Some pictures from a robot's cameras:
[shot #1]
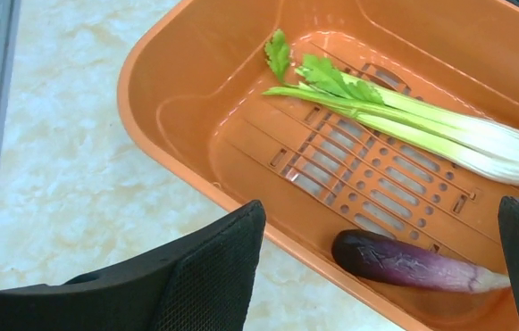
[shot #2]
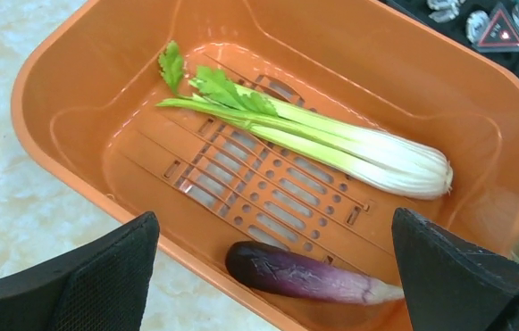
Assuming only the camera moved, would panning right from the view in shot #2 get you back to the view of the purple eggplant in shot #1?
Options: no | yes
no

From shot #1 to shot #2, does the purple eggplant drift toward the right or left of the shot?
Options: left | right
left

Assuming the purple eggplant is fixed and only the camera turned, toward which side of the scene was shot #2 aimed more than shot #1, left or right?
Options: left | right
right

